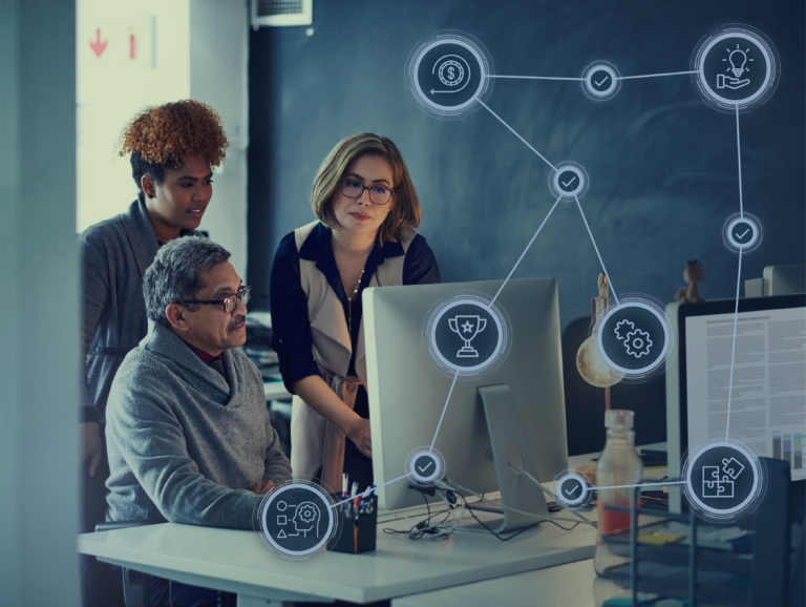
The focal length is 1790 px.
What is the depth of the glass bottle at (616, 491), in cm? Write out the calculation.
Edge pixels: (621, 409), (617, 565)
Real size ≈ 30.6 cm
Apparent size = √((621 − 617)² + (565 − 409)²) = 156 px
Depth = focal length × real size ÷ apparent size = 1790 × 30.6 ÷ 156 = 351.1 cm
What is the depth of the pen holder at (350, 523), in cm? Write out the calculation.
Edge pixels: (359, 496), (359, 553)
Real size ≈ 11.8 cm
Apparent size = 553 − 496 = 57 px
Depth = focal length × real size ÷ apparent size = 1790 × 11.8 ÷ 57 = 370.6 cm
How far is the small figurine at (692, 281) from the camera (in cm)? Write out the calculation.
Edge pixels: (694, 259), (691, 302)
Real size ≈ 8.6 cm
Apparent size = √((694 − 691)² + (302 − 259)²) = 43 px
Depth = focal length × real size ÷ apparent size = 1790 × 8.6 ÷ 43 = 358.0 cm
